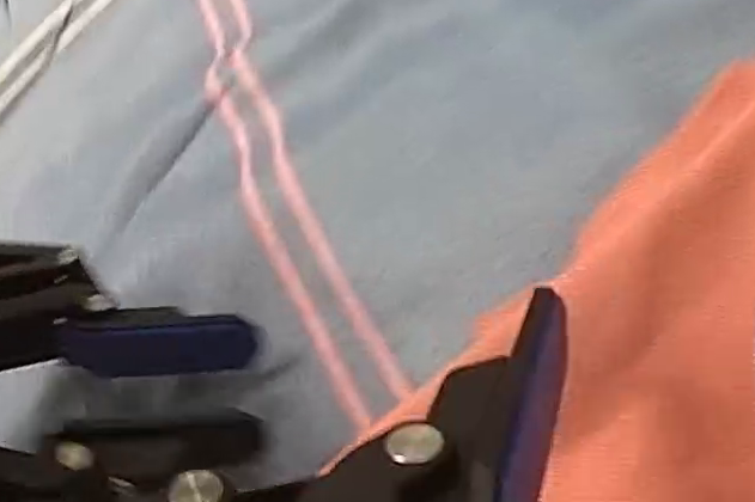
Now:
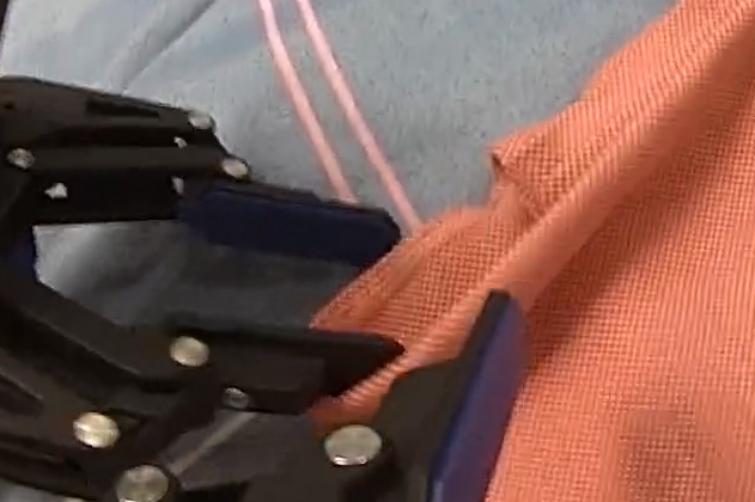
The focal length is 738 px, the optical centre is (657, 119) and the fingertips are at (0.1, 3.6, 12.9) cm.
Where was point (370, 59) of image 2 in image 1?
[349, 204]
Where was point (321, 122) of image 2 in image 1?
[304, 283]
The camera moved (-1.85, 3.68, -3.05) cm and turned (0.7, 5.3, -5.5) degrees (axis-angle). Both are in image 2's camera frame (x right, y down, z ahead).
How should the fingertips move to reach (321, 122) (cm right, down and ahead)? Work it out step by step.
Same point in image 1: (304, 283)
Lens distortion: too large to triangulate
Depth ≈ 20.9 cm
Right of the camera ≈ -10.3 cm
Down from the camera ≈ 0.1 cm
Offset = (right, down, depth) − fingertips = (-10.3, 0.1, 20.9) − (0.1, 3.6, 12.9) = (-10.4, -3.5, 8.0) cm
Between the fingers? no
